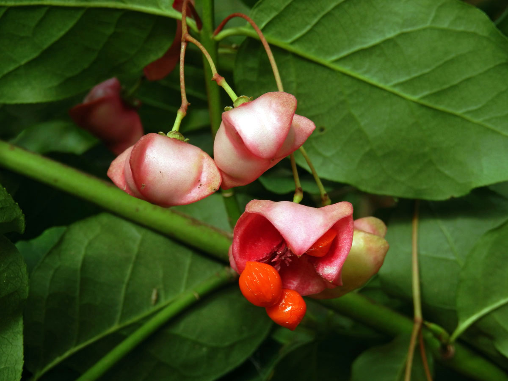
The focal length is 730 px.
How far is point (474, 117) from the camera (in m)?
0.112
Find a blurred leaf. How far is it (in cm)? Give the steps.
Location: (55, 138)
Opposite edges: (13, 139), (96, 139)
Size in pixels = 96 - 13 = 83 px
True size ≈ 1.6 cm
Depth = focal length * true size / size in pixels = 730 * 1.6 / 83 = 14.1 cm
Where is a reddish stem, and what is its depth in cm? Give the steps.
Location: (262, 41)
Opposite edges: (231, 13), (283, 89)
Size in pixels = sqrt((283 - 231)^2 + (89 - 13)^2) = 92 px
True size ≈ 1.3 cm
Depth = focal length * true size / size in pixels = 730 * 1.3 / 92 = 10.3 cm
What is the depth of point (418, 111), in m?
0.112
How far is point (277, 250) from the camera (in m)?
0.094
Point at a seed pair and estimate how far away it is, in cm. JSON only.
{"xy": [271, 294], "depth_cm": 8.9}
